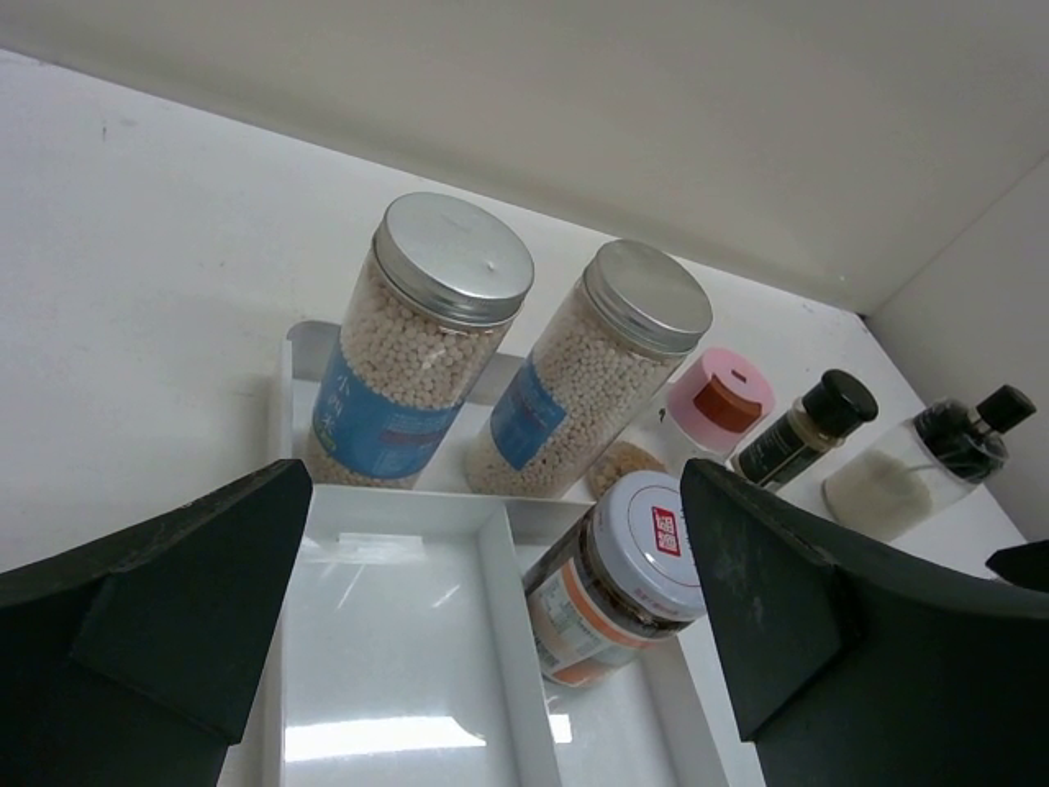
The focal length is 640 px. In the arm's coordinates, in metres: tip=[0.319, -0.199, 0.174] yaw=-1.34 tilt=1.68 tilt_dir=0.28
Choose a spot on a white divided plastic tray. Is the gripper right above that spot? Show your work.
White divided plastic tray: pixel (402, 676)
Where the gripper would land: (323, 711)
Offset right in the image ≈ 0.029 m
Offset up in the image ≈ 0.020 m
Image right, in the arm's axes = (cos(yaw), sin(yaw)) = (cos(-1.34), sin(-1.34)) = (0.229, -0.973)
Image up, in the arm's axes = (-sin(yaw), cos(yaw)) = (0.973, 0.229)
Move = offset right · image right + offset up · image up = 0.029 · (0.229, -0.973) + 0.020 · (0.973, 0.229) = (0.026, -0.024) m
Goal = tip + move = (0.319, -0.199) + (0.026, -0.024) = (0.345, -0.223) m
Length of the move = √(0.026² + (-0.024)²) = 0.035 m
Lined up (within 0.02 m)? 0.035 ≥ 0.02, so no
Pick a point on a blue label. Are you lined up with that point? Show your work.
Blue label: pixel (526, 417)
Where the gripper would land: (323, 711)
Offset right in the image ≈ 0.054 m
Offset up in the image ≈ 0.119 m
Image right, in the arm's axes = (cos(yaw), sin(yaw)) = (cos(-1.34), sin(-1.34)) = (0.229, -0.973)
Image up, in the arm's axes = (-sin(yaw), cos(yaw)) = (0.973, 0.229)
Move = offset right · image right + offset up · image up = 0.054 · (0.229, -0.973) + 0.119 · (0.973, 0.229) = (0.128, -0.025) m
Goal = tip + move = (0.319, -0.199) + (0.128, -0.025) = (0.447, -0.224) m
Length of the move = √(0.128² + (-0.025)²) = 0.130 m
Lined up (within 0.02 m)? 0.130 ≥ 0.02, so no
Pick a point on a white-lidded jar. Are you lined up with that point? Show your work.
White-lidded jar: pixel (613, 589)
Where the gripper would land: (323, 711)
Offset right in the image ≈ 0.084 m
Offset up in the image ≈ 0.031 m
Image right, in the arm's axes = (cos(yaw), sin(yaw)) = (cos(-1.34), sin(-1.34)) = (0.229, -0.973)
Image up, in the arm's axes = (-sin(yaw), cos(yaw)) = (0.973, 0.229)
Move = offset right · image right + offset up · image up = 0.084 · (0.229, -0.973) + 0.031 · (0.973, 0.229) = (0.049, -0.075) m
Goal = tip + move = (0.319, -0.199) + (0.049, -0.075) = (0.368, -0.274) m
Length of the move = √(0.049² + (-0.075)²) = 0.090 m
Lined up (within 0.02 m)? 0.090 ≥ 0.02, so no
